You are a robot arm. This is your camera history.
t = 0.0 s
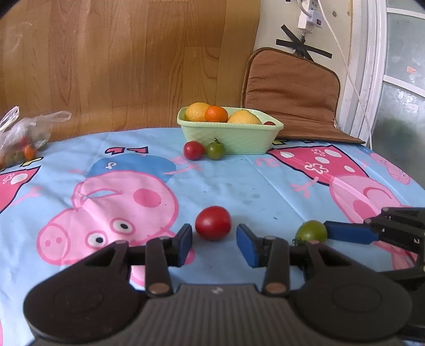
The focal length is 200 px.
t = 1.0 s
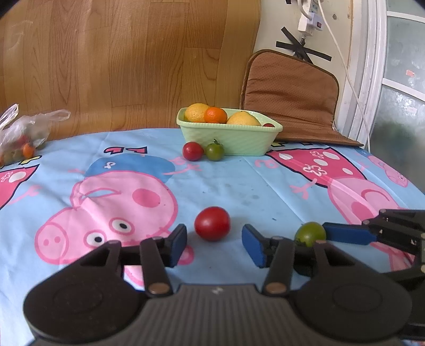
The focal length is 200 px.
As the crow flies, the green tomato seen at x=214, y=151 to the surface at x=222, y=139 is 2.5 centimetres.
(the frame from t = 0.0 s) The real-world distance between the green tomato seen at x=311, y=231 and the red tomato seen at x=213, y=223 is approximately 8.2 centimetres.
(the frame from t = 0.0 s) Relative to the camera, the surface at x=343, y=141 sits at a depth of 43.0 centimetres.
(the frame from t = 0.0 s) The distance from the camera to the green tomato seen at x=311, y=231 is 14.8 centimetres.
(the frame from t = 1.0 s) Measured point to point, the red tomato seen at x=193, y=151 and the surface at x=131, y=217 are 13.6 centimetres apart.
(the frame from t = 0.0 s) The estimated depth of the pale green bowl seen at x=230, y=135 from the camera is 28.7 centimetres.
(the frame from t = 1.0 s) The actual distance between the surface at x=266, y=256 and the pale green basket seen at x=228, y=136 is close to 21.5 centimetres.
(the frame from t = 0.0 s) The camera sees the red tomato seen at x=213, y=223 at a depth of 15.0 centimetres.
